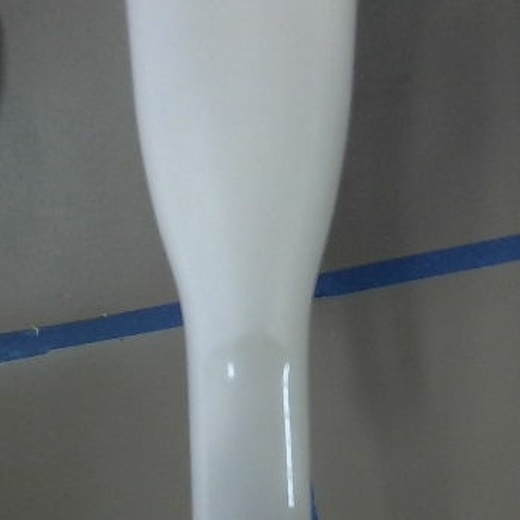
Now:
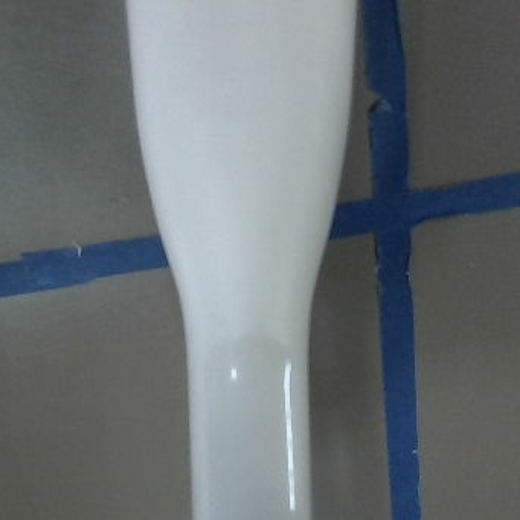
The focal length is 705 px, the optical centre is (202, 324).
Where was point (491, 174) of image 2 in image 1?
[342, 268]
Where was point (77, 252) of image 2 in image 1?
[36, 332]
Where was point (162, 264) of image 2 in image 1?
[100, 339]
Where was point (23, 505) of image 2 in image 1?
[9, 519]
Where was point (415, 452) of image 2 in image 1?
hidden
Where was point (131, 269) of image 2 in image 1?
[78, 343]
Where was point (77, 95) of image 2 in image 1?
[29, 224]
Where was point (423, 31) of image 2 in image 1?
hidden
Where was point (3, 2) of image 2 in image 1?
out of view
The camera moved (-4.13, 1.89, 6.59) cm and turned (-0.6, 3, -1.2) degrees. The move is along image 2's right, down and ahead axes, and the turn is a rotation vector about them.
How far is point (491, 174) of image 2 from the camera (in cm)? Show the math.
In image 1: (342, 268)
Lens distortion: small
Corrected for the turn = (342, 268) rotated by (0.6, -3, 1.2) degrees = (305, 264)
Parallax in x = 305 - 491 = -186 px
Pixels from centre = 305 - 202 = 103 px
Depth = (focal length * move right - pixels from centre * move ahead) / parallax = (705 * (-4.13) - 103 * 6.59) / (-186) = (-2911.65 - 678.77) / (-186) = -3590.42 / (-186) = 19.3 cm
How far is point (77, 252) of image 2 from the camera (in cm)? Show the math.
In image 1: (36, 332)
Lens distortion: small
Corrected for the turn = (36, 332) rotated by (0.6, -3, 1.2) degrees = (-4, 321)
Parallax in x = -4 - 77 = -81 px
Pixels from centre = -4 - 202 = -206 px
Depth = (focal length * move right - pixels from centre * move ahead) / parallax = (705 * (-4.13) - (-206) * 6.59) / (-81) = (-2911.65 - (-1357.54)) / (-81) = -1554.11 / (-81) = 19.2 cm
